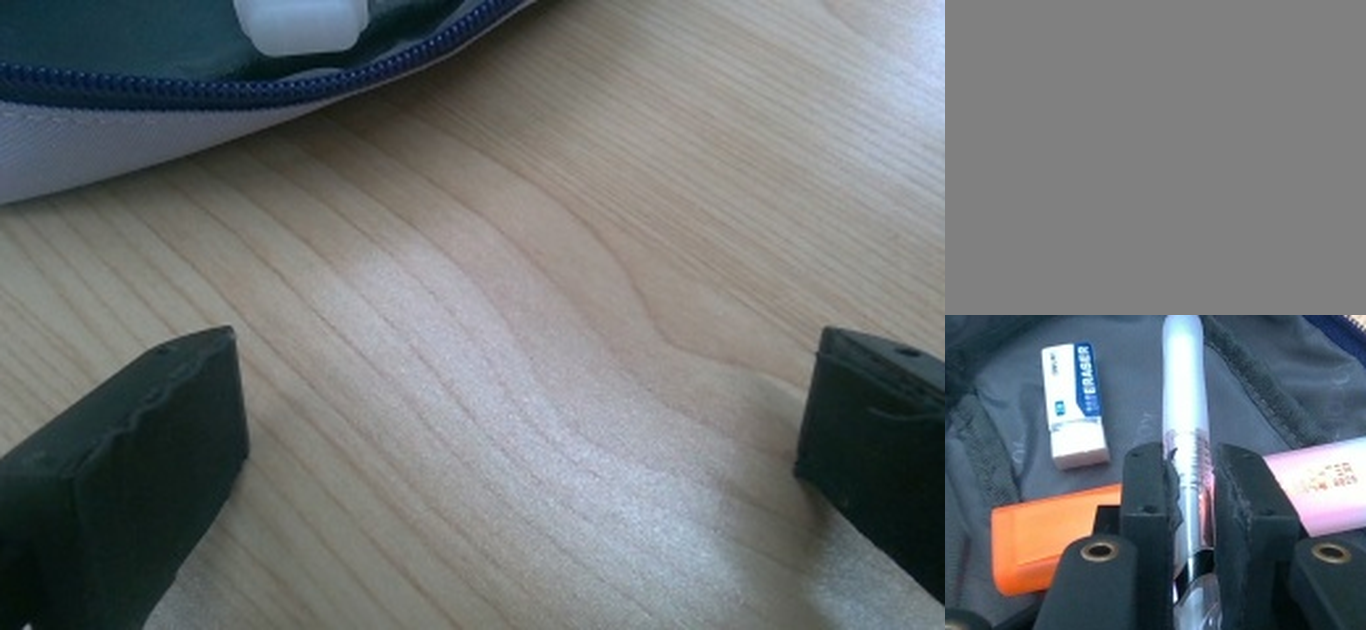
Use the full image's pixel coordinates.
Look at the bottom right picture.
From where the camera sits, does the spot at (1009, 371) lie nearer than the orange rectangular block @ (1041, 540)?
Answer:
no
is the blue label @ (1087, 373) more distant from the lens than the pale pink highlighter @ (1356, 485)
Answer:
yes
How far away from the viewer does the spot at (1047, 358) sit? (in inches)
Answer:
6.2 inches
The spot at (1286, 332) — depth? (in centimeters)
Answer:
15.8 centimeters
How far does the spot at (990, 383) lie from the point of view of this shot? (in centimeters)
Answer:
17.0 centimeters
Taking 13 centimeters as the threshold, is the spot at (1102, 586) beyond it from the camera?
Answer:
no
